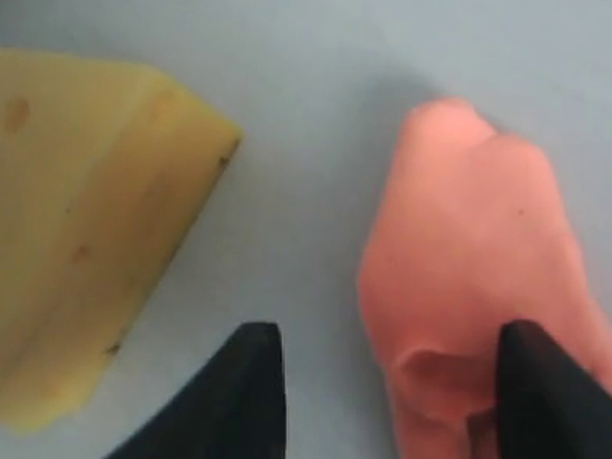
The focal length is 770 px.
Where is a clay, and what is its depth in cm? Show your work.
Location: (472, 249)
Endpoints: (383, 370), (587, 290)
Size in the image = √((587 - 383)² + (370 - 290)²) = 219 px
Real size ≈ 3.7 cm
Distance = focal length · real size / size in the image = 770 · 3.7 / 219 = 13.0 cm
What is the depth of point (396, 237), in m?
0.137
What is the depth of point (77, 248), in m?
0.138
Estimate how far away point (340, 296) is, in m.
0.151
